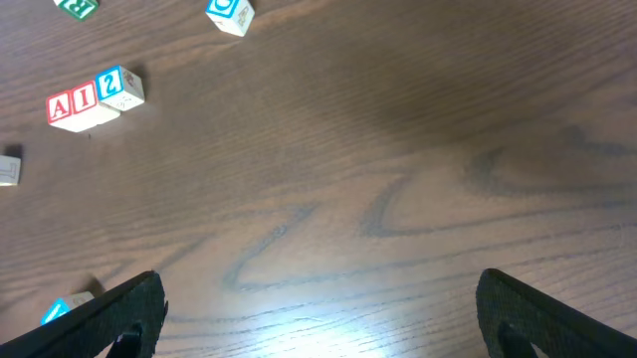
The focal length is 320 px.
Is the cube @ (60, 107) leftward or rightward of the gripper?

Left.

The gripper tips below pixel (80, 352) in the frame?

No.

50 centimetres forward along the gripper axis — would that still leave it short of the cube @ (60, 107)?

No.

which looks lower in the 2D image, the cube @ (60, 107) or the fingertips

The fingertips.

